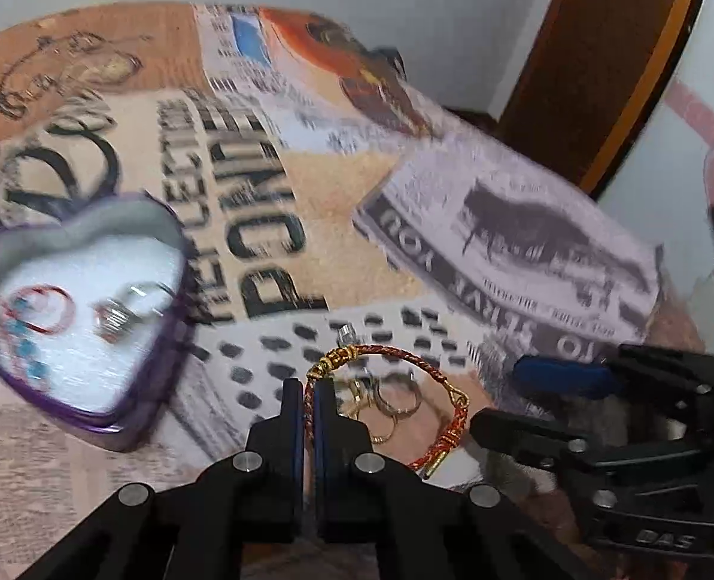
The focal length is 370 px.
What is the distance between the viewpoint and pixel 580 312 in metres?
0.209

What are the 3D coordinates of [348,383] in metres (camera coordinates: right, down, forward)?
(-0.003, 0.041, 0.158)

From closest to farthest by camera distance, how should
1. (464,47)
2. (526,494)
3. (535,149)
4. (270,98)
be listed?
(526,494)
(270,98)
(464,47)
(535,149)

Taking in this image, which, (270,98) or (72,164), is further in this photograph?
(270,98)

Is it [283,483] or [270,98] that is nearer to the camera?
[283,483]

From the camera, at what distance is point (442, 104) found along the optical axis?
1.827 metres

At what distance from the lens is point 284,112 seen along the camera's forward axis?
26.2 centimetres

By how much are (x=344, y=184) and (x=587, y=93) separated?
6.259 ft

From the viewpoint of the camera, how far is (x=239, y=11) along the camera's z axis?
0.531 meters

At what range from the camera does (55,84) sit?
311 millimetres

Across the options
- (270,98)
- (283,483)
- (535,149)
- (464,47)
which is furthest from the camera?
(535,149)

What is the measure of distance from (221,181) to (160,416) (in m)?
0.130

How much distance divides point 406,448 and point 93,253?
15.8 cm

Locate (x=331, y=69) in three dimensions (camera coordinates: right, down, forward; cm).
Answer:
(-3.0, -35.3, 51.3)

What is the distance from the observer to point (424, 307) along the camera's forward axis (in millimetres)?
203

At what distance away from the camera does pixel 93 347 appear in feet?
0.329

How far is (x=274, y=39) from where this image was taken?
512 mm

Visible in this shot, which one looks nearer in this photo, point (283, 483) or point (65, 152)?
point (283, 483)

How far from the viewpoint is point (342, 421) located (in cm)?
9.8

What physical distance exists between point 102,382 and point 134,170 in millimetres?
137

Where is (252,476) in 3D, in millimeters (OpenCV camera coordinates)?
(-22, 41, 71)

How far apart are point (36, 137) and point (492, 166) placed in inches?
14.80

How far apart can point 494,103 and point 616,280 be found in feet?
7.072
